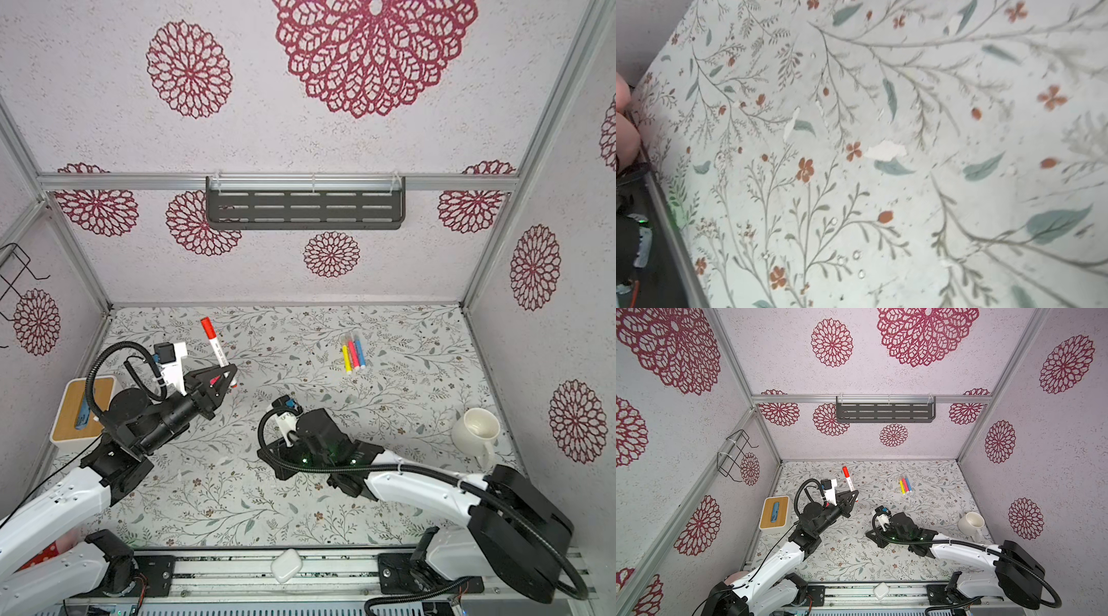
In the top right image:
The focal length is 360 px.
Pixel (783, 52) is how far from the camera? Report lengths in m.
About 0.346 m.
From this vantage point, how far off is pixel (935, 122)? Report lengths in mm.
About 240 mm.
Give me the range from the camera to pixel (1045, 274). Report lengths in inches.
About 7.3 in.
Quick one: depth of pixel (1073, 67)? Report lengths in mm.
About 205 mm.
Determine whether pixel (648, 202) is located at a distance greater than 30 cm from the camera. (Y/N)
Y.
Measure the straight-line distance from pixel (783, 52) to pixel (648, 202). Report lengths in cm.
About 20.9 cm.
